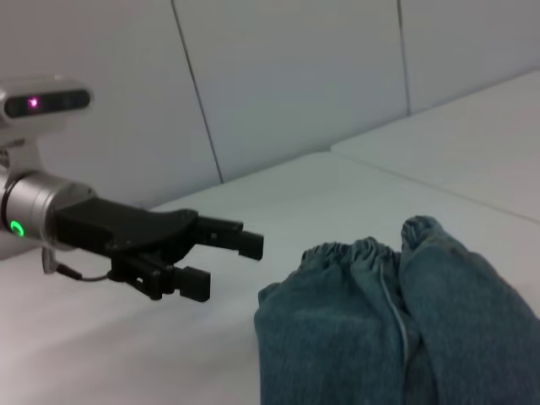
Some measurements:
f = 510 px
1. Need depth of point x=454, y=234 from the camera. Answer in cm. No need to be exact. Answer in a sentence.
It's 55 centimeters away.
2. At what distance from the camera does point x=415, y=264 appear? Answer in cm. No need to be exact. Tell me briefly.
39 centimeters.
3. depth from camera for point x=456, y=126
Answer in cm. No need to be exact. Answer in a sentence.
I'd estimate 87 centimeters.
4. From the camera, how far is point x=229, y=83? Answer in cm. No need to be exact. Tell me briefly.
83 centimeters, roughly.
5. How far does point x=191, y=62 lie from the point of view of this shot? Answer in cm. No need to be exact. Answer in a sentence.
It's about 79 centimeters away.
